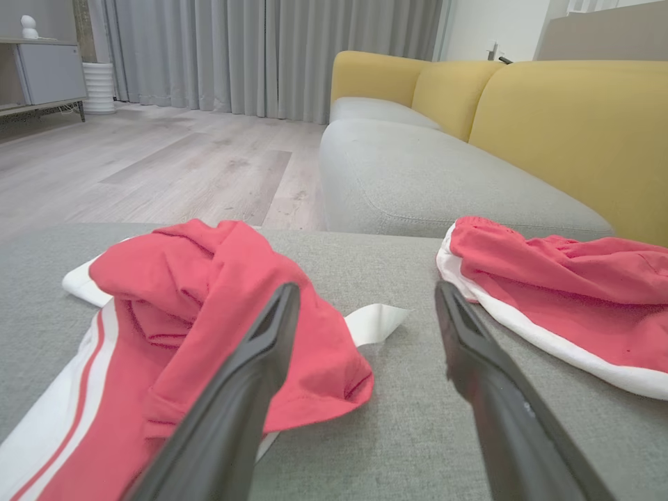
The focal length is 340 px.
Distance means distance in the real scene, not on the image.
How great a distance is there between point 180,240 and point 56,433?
0.114 m

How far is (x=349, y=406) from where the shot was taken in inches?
6.31

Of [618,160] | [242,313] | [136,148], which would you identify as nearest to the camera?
[242,313]

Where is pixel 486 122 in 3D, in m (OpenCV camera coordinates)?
(0.637, -0.536, 1.386)

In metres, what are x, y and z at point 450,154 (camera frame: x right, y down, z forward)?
(0.320, -0.264, 0.916)

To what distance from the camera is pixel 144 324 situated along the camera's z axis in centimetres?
19.6

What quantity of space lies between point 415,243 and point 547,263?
0.165m

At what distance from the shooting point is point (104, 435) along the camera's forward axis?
143mm

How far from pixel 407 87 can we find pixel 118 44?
259.6cm

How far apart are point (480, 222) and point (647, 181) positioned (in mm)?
622

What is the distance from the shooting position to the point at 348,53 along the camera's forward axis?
2.611 metres

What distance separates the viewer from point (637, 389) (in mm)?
185

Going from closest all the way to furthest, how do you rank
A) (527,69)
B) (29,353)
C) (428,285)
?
(29,353) < (428,285) < (527,69)

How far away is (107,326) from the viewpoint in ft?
0.673

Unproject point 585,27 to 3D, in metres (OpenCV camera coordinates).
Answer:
(1.000, -0.895, 1.264)

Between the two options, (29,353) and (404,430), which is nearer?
(404,430)

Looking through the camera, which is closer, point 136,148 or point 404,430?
point 404,430

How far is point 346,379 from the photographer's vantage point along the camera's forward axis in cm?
17.9

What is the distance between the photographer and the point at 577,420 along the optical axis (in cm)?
17.9

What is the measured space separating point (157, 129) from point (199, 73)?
1.140m

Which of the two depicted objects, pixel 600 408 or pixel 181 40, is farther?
pixel 181 40

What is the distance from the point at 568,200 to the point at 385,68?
219.9cm

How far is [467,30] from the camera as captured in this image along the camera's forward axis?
2.424 metres
